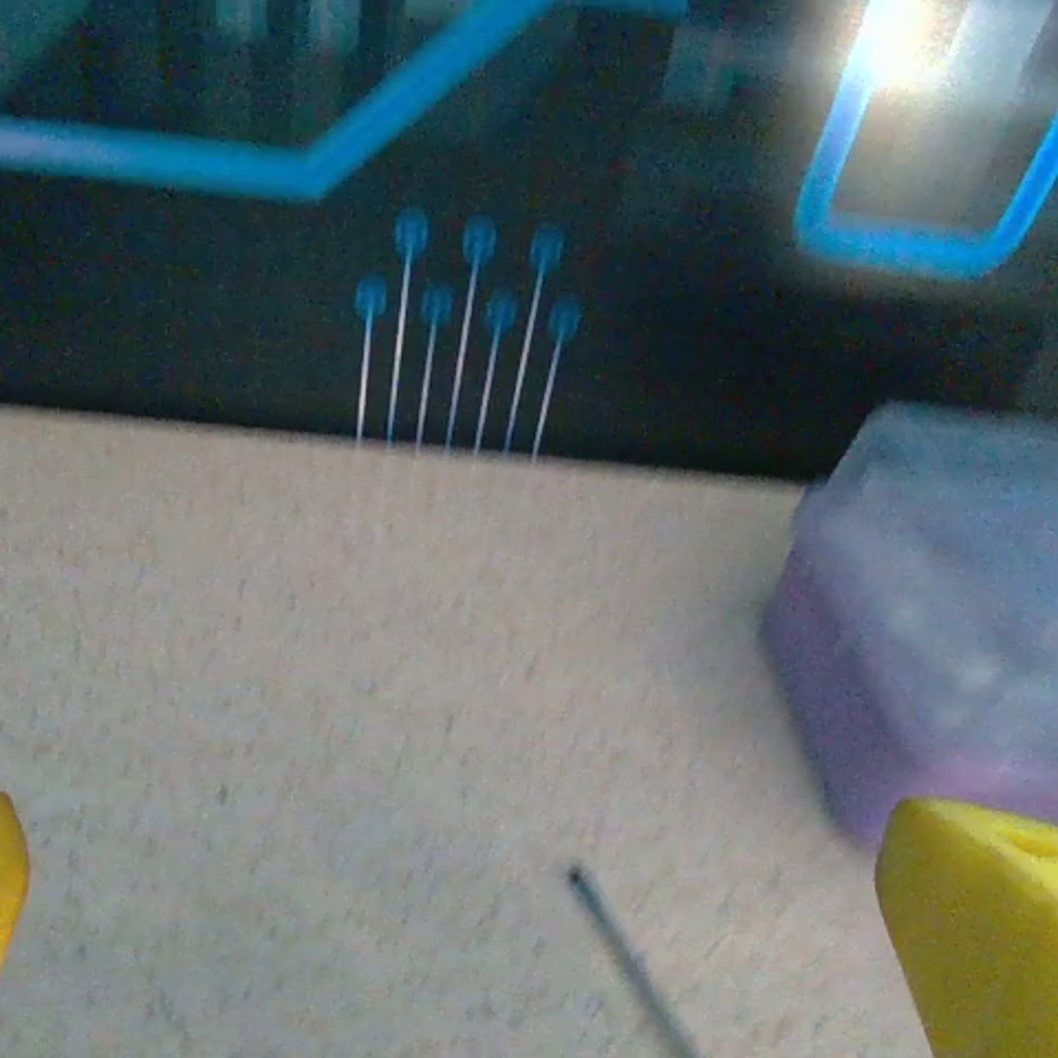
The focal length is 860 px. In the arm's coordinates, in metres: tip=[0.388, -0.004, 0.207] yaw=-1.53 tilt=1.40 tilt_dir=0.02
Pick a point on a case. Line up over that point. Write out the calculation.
Case: at (977, 640)
Where the gripper would land: below the picture
Error right in the picture: about 0.194 m
Error up in the picture: about 0.157 m
Picture right, in the arm's axes = (cos(yaw), sin(yaw)) = (cos(-1.53), sin(-1.53)) = (0.041, -0.999)
Picture up, in the arm's axes = (-sin(yaw), cos(yaw)) = (0.999, 0.041)
Move = error right * picture right + error up * picture up = 0.194 * (0.041, -0.999) + 0.157 * (0.999, 0.041) = (0.165, -0.187) m
Goal = tip + move = (0.388, -0.004) + (0.165, -0.187) = (0.553, -0.191) m
Length of the move = sqrt(0.165^2 + (-0.187)^2) = 0.249 m
Lined up already (within 0.02 m)? 0.249 >= 0.02, so no
